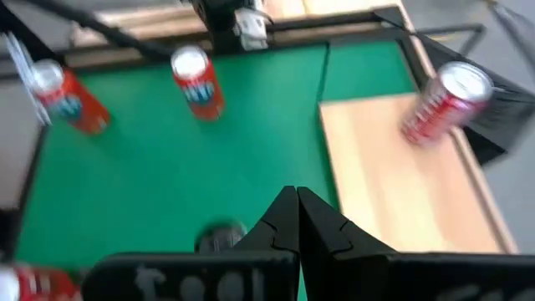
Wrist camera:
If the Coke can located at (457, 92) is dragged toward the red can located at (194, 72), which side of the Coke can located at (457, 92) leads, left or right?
left
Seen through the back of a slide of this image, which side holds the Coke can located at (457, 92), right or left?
left
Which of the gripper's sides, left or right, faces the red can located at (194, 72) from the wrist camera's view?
left
